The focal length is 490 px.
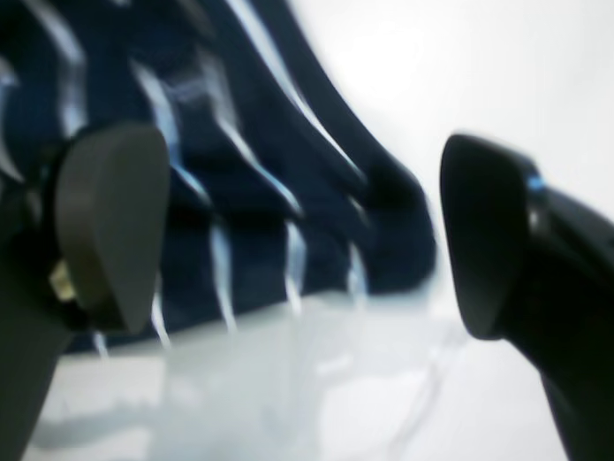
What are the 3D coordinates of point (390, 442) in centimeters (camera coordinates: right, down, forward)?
(3.8, 9.5, 22.6)

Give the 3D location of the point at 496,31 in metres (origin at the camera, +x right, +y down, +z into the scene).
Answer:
(0.071, -0.075, 0.179)

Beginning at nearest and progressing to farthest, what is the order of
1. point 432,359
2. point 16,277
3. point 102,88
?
1. point 16,277
2. point 102,88
3. point 432,359

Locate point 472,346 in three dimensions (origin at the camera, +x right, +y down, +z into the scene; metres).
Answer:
(0.072, 0.050, 0.215)

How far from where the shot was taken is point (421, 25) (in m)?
0.18

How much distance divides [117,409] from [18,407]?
16.4cm

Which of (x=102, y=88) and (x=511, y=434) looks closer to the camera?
(x=102, y=88)

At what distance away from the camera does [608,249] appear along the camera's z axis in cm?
6.7

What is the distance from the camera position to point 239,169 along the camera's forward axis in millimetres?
163

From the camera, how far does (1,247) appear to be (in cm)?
6.6

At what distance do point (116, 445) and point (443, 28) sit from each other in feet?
0.74

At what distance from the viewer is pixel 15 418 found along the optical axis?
0.07 m

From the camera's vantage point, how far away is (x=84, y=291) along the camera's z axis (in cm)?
7.8

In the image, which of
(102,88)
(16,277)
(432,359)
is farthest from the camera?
(432,359)

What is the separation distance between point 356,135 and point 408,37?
43 millimetres

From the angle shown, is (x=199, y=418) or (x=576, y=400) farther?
(x=199, y=418)

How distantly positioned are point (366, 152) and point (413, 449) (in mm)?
139

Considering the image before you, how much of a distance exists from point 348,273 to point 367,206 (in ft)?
0.12

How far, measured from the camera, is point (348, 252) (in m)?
0.20

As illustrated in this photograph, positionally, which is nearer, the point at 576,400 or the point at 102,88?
the point at 576,400

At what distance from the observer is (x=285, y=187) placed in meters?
0.17

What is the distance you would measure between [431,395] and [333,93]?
0.455ft

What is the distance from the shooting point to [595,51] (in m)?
0.18
